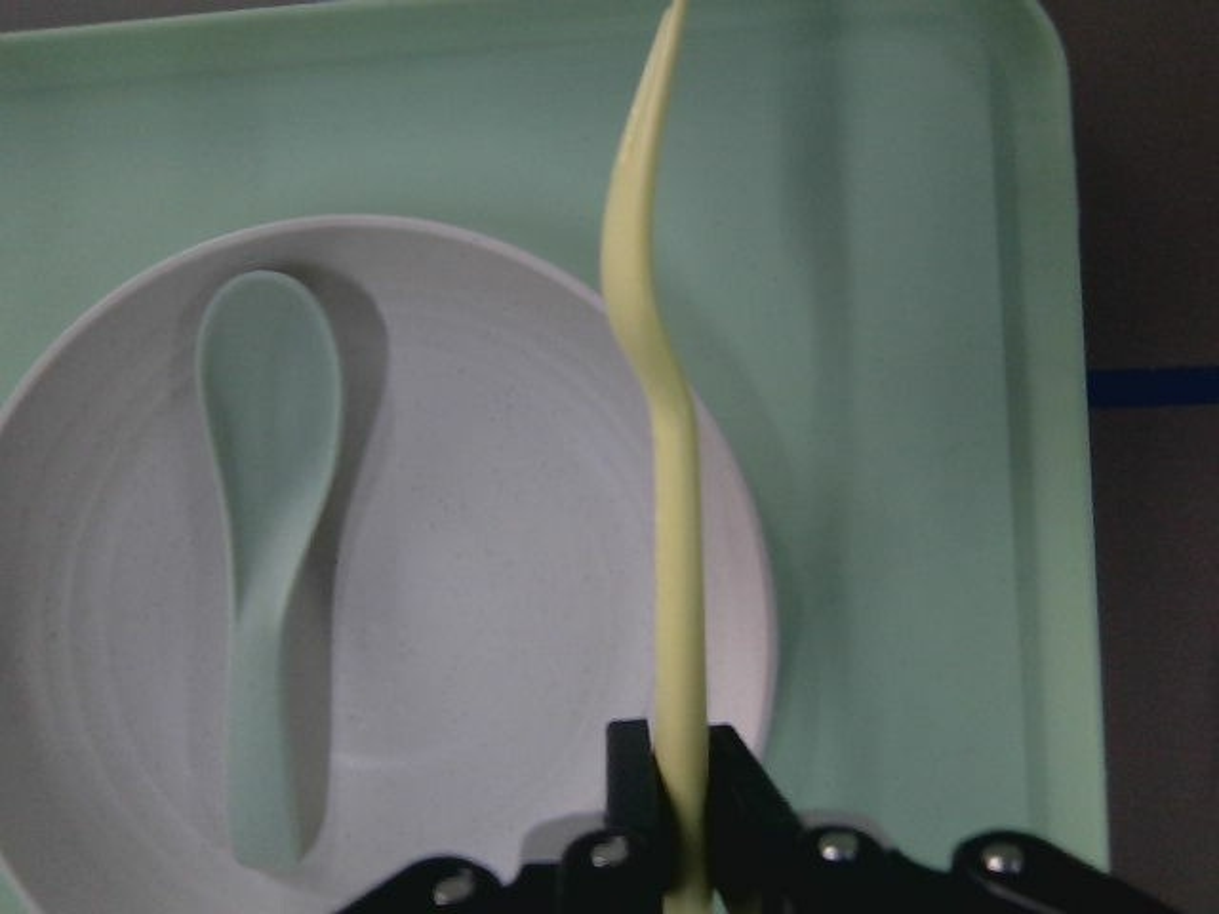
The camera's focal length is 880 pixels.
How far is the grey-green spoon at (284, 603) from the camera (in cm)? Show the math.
Actual size ≈ 14.7 cm
Endpoints: (262, 270), (302, 852)
Size in pixels = √((302 - 262)² + (852 - 270)²) = 583 px
Distance from the camera = focal length × actual size / size in pixels = 880 × 14.7 / 583 = 22.2 cm
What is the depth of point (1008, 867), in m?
0.10
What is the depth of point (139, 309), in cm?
20.8
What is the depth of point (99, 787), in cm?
22.4
